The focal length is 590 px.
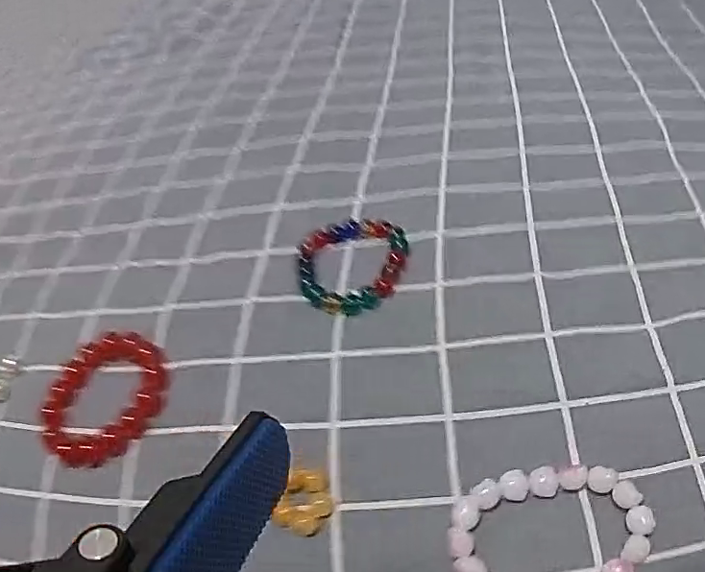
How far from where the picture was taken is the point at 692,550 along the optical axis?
0.598 feet

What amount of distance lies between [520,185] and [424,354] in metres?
0.130

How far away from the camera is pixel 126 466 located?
0.254 metres

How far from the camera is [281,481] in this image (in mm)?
115

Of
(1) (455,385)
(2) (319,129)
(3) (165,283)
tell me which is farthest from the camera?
(2) (319,129)

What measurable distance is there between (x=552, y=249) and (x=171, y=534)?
25.8cm

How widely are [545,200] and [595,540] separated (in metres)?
0.195

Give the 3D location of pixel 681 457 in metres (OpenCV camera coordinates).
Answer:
(0.130, 0.073, 0.207)

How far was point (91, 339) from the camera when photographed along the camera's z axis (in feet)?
1.013

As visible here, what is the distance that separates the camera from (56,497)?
9.77 inches

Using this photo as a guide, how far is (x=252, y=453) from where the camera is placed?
0.342 ft

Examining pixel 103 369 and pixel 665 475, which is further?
pixel 103 369

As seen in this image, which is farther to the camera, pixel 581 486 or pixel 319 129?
pixel 319 129

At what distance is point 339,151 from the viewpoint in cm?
39.1

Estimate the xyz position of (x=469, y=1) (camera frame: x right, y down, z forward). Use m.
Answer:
(0.105, -0.289, 0.545)

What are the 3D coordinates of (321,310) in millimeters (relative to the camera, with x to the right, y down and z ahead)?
(-16, 12, 295)

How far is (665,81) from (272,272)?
33.3 centimetres

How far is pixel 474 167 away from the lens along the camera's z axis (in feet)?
1.159

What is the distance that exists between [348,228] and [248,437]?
0.230m

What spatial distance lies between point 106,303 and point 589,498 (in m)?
0.272

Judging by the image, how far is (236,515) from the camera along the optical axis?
0.096 metres

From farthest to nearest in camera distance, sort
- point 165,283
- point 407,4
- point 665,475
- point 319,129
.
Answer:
point 407,4, point 319,129, point 165,283, point 665,475

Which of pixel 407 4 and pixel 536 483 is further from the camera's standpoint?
pixel 407 4
